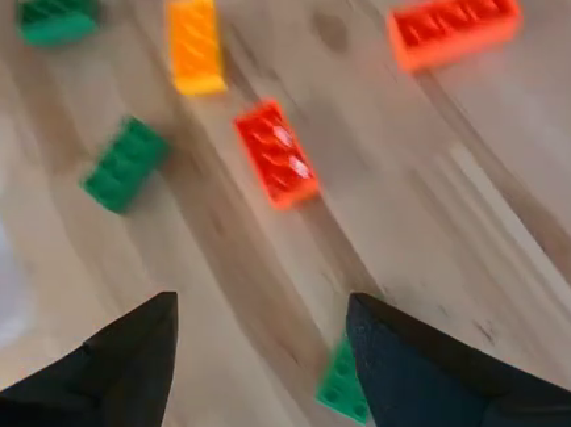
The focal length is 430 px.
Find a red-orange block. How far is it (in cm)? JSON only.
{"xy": [274, 150], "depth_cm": 26.5}
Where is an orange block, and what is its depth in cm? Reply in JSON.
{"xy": [190, 76], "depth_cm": 28.9}
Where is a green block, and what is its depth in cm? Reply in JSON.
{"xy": [137, 151], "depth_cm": 29.3}
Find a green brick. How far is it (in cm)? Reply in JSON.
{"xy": [51, 25], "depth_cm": 33.0}
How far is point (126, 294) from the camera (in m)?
0.304
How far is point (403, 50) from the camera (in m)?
0.254
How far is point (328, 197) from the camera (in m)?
0.275
